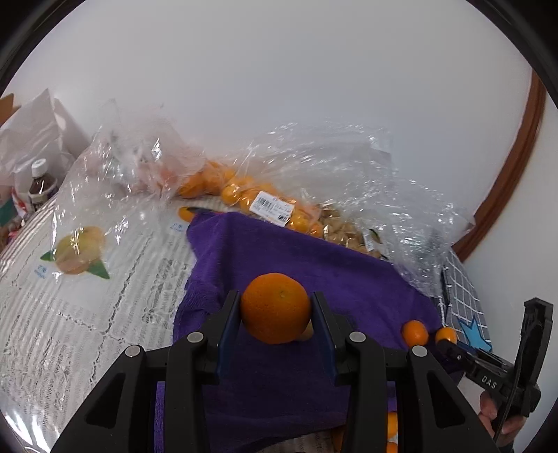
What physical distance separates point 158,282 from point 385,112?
1.452 ft

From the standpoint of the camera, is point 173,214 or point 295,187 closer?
point 173,214

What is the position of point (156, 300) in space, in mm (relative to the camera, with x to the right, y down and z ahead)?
(-101, 50, 158)

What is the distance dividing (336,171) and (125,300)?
359 millimetres

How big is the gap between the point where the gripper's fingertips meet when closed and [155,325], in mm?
100

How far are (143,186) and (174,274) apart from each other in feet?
0.348

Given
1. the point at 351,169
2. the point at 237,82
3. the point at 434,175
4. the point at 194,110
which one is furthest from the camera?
the point at 434,175

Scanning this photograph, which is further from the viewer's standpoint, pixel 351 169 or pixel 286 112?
pixel 351 169

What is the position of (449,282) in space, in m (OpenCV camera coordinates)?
(0.361, 0.084, 0.332)

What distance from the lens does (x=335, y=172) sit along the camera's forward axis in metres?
0.354

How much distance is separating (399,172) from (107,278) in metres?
0.517

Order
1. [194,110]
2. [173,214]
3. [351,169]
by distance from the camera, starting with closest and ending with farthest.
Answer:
[173,214]
[194,110]
[351,169]

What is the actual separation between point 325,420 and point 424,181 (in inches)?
20.33

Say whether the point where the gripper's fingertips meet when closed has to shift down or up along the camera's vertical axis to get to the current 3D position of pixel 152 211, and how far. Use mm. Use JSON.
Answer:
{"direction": "up", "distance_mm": 69}

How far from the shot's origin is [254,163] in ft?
1.053

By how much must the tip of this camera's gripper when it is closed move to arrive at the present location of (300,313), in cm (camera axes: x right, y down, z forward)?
(1.3, 0.2, -2.6)

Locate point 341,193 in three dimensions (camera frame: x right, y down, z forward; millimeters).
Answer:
(115, -85, 359)

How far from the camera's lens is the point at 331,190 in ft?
1.176

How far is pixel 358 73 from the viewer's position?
26.6cm

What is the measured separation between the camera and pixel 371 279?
0.298 meters

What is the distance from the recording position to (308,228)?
31.8 centimetres

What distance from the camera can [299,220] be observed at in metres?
0.314

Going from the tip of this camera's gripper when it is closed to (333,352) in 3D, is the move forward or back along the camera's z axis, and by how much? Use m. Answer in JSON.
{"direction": "back", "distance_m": 0.059}

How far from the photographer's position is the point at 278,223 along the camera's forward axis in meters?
0.309

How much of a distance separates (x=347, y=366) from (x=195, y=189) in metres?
0.287

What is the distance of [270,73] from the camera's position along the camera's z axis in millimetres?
270

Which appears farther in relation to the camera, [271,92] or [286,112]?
[286,112]
